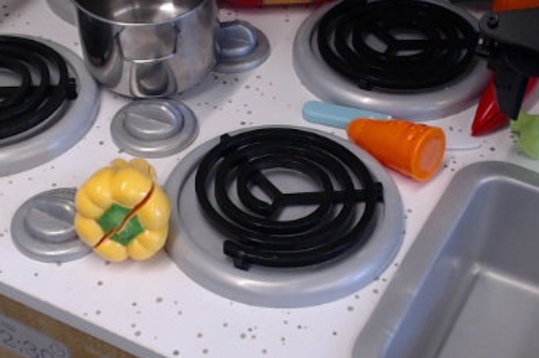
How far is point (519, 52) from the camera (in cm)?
45.1
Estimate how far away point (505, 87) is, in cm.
46.7
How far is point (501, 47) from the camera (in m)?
0.461
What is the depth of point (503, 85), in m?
0.466
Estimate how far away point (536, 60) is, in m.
0.456
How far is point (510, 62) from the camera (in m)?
0.453
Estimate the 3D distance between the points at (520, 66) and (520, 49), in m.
0.009
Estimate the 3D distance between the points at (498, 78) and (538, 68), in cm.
2.0
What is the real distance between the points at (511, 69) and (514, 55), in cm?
0.8
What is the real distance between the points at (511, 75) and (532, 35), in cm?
2.3
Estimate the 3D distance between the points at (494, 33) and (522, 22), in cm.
1.5
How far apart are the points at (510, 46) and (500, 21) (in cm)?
1.5
